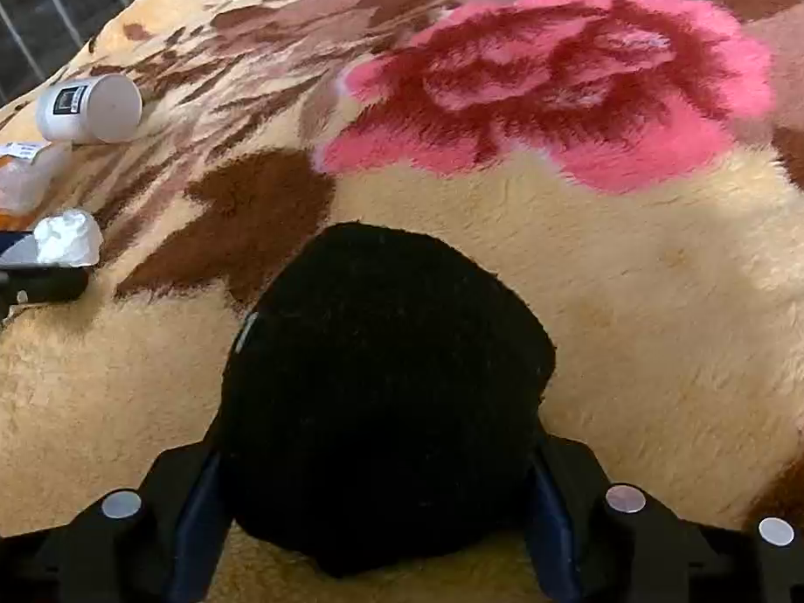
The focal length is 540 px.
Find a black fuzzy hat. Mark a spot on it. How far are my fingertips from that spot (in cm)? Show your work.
Where the fingertips would meet: pixel (379, 417), depth ≈ 12.9 cm
Black fuzzy hat: pixel (384, 405), depth ≈ 8.5 cm
Ahead = object depth - fingertip depth = 8.5 - 12.9 = -4.4 cm
Right of the fingertips ≈ 0.0 cm
Down from the fingertips ≈ -1.4 cm
Distance = √(ahead² + right² + down²) = √((-4.4)² + 0.0² + (-1.4)²) = 4.6 cm
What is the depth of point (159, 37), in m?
0.45
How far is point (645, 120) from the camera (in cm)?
17.7
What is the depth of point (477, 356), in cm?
9.0
